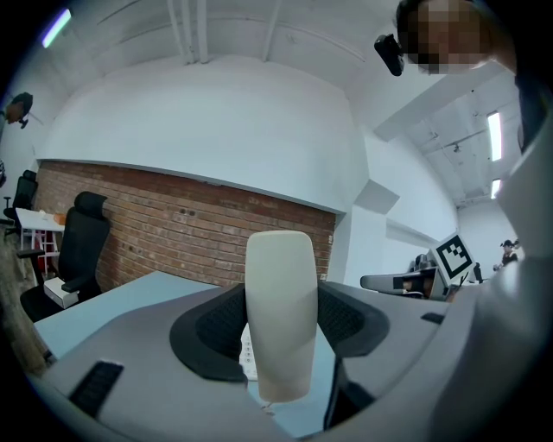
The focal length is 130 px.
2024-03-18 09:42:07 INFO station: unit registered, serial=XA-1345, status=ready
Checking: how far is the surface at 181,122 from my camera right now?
Approximately 67.9 centimetres.
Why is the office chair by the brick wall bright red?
The office chair by the brick wall isn't red; it's black.
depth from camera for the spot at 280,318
I'd estimate 7.4 centimetres.
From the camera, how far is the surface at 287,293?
Roughly 7.9 centimetres from the viewpoint.
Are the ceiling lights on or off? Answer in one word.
On
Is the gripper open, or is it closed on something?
Closed on a pale object
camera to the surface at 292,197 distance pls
Close to 81.8 centimetres.
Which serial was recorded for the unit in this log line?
The log line gives the serial as XA-1345.
